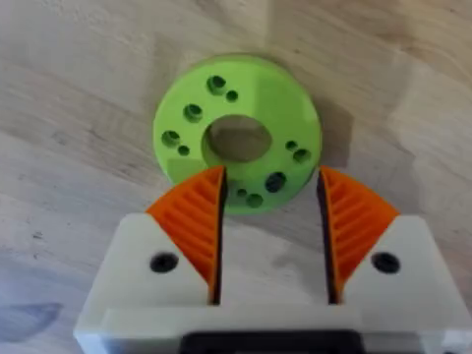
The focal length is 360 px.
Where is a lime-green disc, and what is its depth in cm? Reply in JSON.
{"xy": [236, 85], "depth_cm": 17.0}
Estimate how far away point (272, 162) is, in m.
0.193
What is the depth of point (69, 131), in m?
0.206
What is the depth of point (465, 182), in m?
0.219
